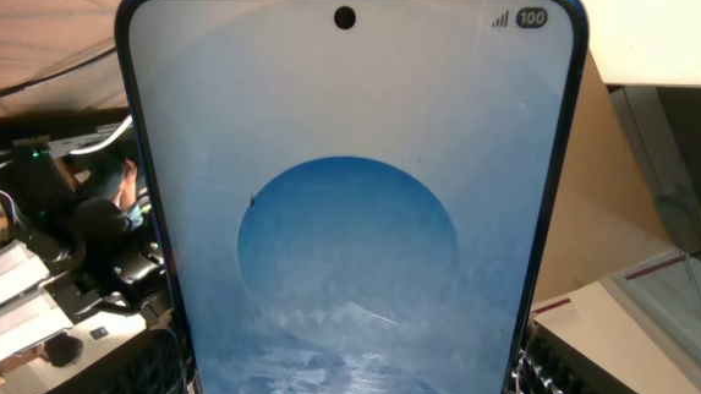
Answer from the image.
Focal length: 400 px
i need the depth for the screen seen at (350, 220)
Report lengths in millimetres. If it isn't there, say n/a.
approximately 80 mm
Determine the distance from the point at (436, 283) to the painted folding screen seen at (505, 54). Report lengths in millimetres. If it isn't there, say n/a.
n/a
